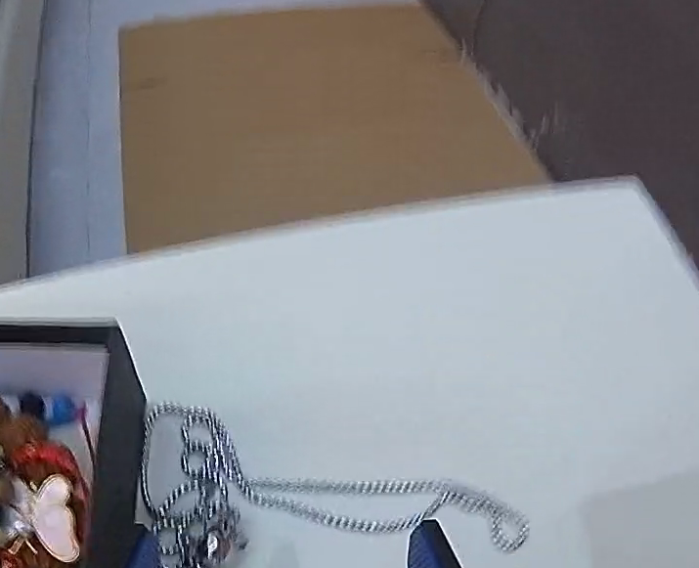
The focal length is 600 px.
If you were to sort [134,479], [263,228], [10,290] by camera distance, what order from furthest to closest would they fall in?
[263,228]
[10,290]
[134,479]

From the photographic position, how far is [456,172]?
0.979 metres

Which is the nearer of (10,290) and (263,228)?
(10,290)

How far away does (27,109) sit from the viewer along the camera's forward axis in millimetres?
797

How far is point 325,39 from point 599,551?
115.7 centimetres

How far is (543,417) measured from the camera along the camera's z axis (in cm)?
24.1

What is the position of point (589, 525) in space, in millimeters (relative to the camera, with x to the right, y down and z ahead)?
(100, 93, 216)

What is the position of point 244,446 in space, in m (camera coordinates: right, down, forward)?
(-0.039, 0.061, 0.220)

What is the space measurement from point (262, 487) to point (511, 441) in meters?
0.102

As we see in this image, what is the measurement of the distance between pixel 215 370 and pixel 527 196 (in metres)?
0.188

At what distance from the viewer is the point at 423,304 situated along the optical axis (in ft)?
0.874

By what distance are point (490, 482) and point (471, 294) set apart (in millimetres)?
87

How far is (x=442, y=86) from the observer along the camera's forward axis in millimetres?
1121

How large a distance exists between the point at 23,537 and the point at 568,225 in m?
0.286

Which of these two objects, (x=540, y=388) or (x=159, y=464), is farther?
(x=540, y=388)

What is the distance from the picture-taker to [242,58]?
3.657 ft

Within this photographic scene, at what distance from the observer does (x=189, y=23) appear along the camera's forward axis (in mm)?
1185

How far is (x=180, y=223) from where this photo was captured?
0.858 m

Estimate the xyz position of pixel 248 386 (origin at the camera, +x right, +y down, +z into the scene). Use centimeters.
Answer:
(-4.0, 4.1, 23.4)

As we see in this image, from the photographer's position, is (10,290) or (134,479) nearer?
(134,479)

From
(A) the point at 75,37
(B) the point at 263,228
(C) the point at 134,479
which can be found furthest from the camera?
(A) the point at 75,37

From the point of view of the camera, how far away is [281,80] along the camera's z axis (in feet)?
3.540

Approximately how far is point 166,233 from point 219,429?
672mm
